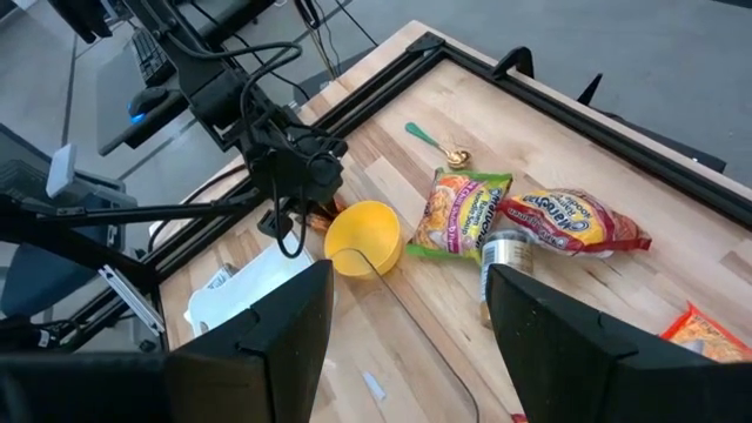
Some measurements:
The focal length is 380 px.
Say whether the ramen packet at <468, 193> is left of the gripper. (Y/N)
N

How far in front of the end effector tip, along its axis, is the ramen packet at <468, 193>? Tell me briefly.
40.5 cm along the approach axis.

